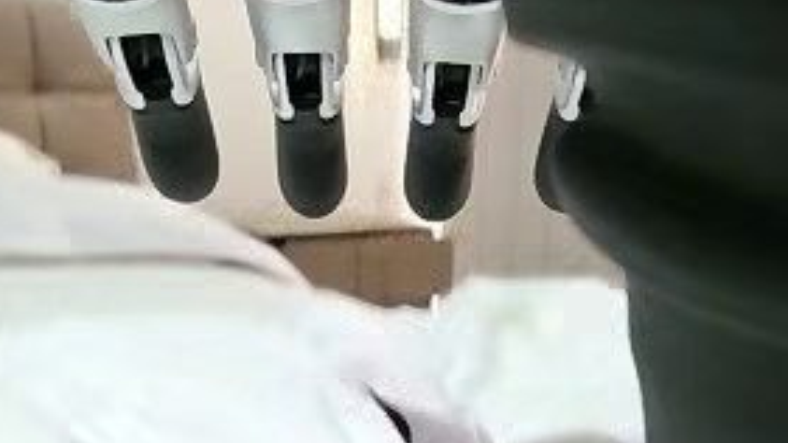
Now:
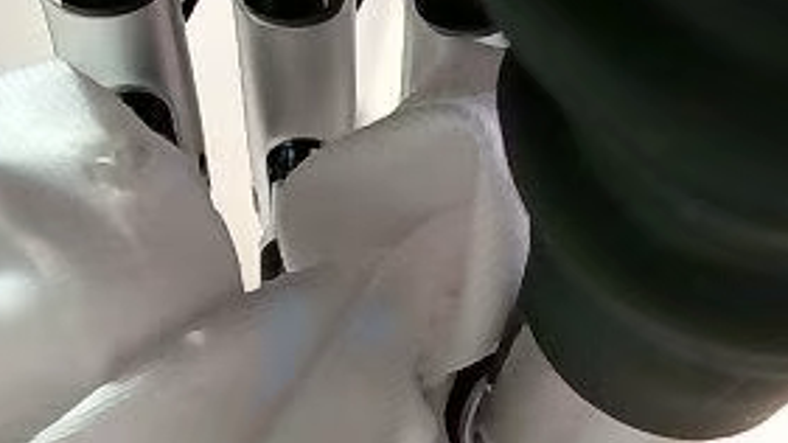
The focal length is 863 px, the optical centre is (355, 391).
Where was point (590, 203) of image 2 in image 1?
on the gripper
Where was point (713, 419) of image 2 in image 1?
on the gripper
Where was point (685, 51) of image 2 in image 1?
on the gripper
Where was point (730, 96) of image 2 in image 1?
on the gripper
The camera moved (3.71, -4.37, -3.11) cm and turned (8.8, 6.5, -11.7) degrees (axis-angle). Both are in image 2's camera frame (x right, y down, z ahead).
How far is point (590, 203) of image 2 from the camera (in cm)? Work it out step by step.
Match in image 1: it moves with the camera, so can't triangulate
Depth: about 6.6 cm
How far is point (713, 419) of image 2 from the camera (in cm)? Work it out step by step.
Match in image 1: it moves with the camera, so can't triangulate
Depth: about 7.5 cm
